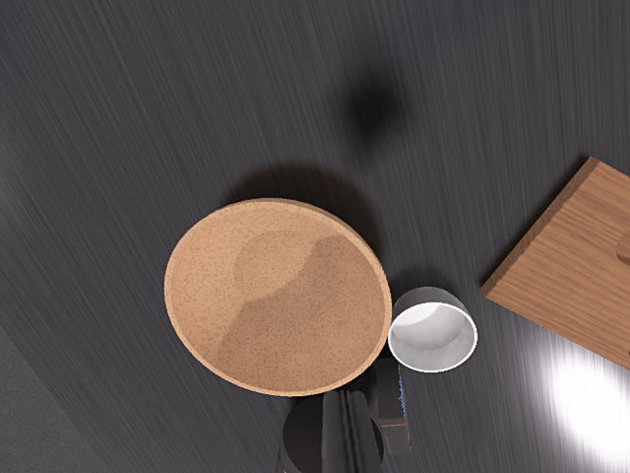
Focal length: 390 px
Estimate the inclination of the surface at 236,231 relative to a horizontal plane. approximately 36°
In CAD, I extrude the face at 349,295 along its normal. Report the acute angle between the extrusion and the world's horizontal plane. approximately 57°
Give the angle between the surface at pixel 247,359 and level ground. approximately 58°
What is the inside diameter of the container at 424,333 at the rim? approximately 0.049 metres
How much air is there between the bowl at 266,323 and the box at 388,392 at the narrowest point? approximately 0.024 metres
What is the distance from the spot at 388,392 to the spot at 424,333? approximately 0.044 metres
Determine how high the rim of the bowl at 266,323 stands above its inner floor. approximately 0.034 metres
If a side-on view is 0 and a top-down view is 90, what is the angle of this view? approximately 65°
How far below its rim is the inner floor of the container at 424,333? approximately 0.018 metres
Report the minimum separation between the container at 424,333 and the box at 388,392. approximately 0.012 metres
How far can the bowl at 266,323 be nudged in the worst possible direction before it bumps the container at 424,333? approximately 0.009 metres
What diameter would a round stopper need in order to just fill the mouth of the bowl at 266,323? approximately 0.119 metres
